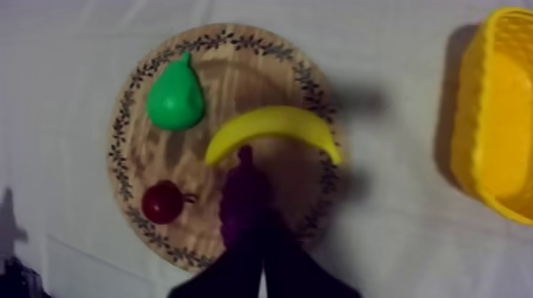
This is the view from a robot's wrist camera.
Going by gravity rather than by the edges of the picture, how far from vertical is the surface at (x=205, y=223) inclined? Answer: 82 degrees
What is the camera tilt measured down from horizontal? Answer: 81 degrees
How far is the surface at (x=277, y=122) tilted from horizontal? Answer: 7 degrees
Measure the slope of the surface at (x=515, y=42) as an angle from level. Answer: 82 degrees
